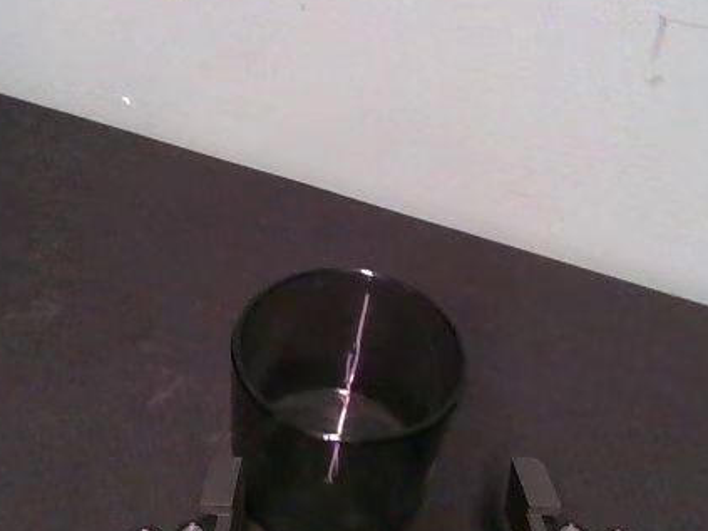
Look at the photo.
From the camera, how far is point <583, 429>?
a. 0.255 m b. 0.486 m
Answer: a
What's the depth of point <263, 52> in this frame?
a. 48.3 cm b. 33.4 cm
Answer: b
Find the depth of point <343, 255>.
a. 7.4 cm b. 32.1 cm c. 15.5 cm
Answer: b
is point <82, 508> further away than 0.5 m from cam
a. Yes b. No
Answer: b
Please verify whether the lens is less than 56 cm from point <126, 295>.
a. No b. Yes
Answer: b
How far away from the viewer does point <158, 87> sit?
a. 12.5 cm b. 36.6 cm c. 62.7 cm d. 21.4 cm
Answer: b
